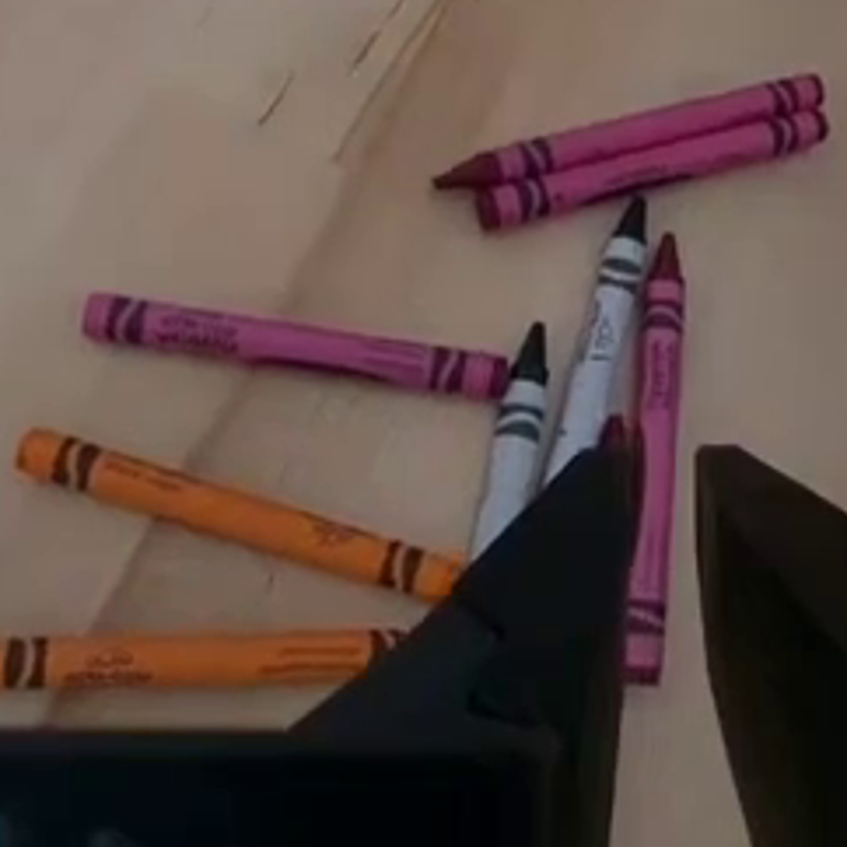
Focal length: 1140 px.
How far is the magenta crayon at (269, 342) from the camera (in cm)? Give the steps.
True size ≈ 7.9 cm
Edge pixels: (87, 315), (505, 379)
Size in the image = √((505 − 87)² + (379 − 315)²) = 423 px
Depth = focal length × true size / size in the image = 1140 × 7.9 / 423 = 21.3 cm
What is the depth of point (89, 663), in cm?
19.2
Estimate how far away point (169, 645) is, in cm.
19.5
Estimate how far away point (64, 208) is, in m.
0.220
